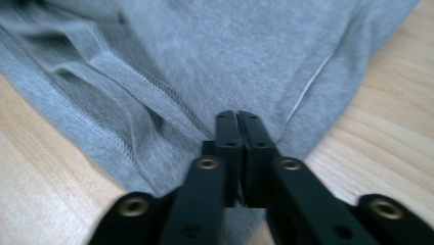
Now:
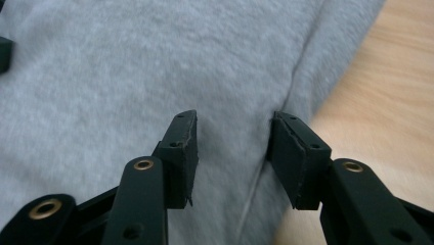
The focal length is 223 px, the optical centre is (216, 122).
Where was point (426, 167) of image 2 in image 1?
[422, 129]
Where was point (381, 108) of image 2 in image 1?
[394, 83]
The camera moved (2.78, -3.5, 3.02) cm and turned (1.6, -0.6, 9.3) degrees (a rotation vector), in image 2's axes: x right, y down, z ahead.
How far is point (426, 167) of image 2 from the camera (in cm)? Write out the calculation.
In image 1: (422, 129)
Lens distortion: small
With the camera's turn undone = (422, 129) rotated by (-1.6, 0.6, -9.3) degrees = (425, 101)
Shift in y = 101 - 167 = -66 px
Pixels from centre = 101 - 122 = -21 px
Depth = (focal length * move down - pixels from centre * move ahead) / shift = (223 * (-3.5) - (-21) * 3.02) / (-66) = (-780.5 - (-63.42)) / (-66) = -717.08 / (-66) = 10.9 cm
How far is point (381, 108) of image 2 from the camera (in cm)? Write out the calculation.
In image 1: (394, 83)
Lens distortion: small
With the camera's turn undone = (394, 83) rotated by (-1.6, 0.6, -9.3) degrees = (389, 61)
Shift in y = 61 - 108 = -47 px
Pixels from centre = 61 - 122 = -61 px
Depth = (focal length * move down - pixels from centre * move ahead) / shift = (223 * (-3.5) - (-61) * 3.02) / (-47) = (-780.5 - (-184.22)) / (-47) = -596.28 / (-47) = 12.7 cm
